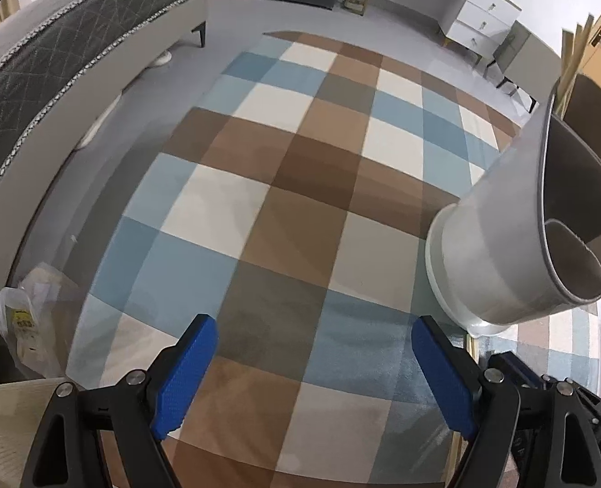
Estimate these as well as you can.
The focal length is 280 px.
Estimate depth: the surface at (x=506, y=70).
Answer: 105.8 cm.
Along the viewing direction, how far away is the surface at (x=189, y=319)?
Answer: 16.2 cm.
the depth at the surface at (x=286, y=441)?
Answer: 14.0 cm.
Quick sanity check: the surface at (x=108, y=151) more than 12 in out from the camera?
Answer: Yes.
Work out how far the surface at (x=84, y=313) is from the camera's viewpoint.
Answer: 14.8 cm.
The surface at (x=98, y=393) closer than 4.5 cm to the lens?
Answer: No.
